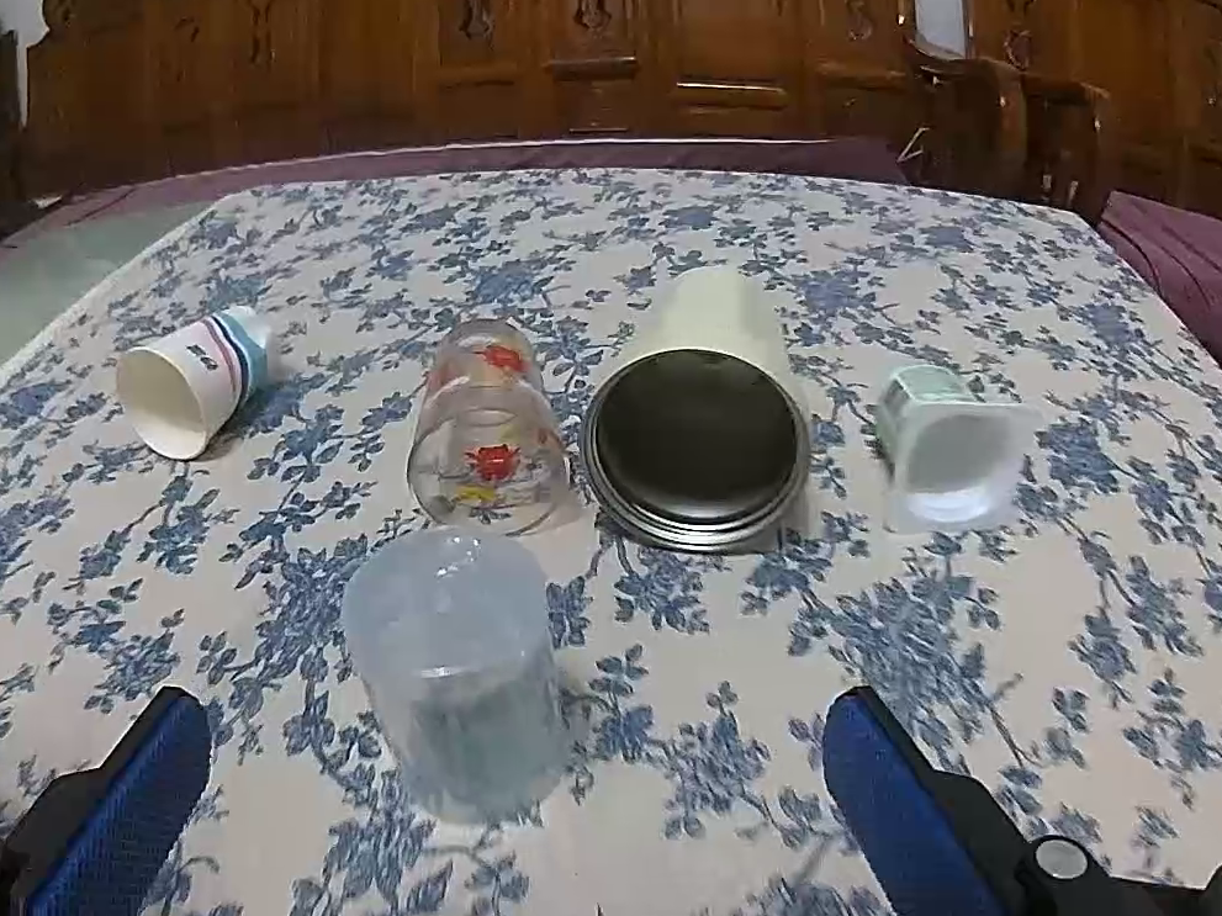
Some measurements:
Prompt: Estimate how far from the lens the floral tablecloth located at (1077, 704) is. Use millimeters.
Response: approximately 222 mm

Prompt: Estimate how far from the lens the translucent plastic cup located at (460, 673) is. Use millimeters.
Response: approximately 182 mm

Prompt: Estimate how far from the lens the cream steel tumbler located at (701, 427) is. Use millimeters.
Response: approximately 313 mm

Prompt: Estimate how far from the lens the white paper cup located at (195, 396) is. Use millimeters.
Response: approximately 376 mm

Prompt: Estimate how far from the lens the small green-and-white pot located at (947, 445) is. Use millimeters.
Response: approximately 286 mm

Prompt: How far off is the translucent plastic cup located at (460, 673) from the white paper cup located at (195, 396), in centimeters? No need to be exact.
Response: approximately 27 cm

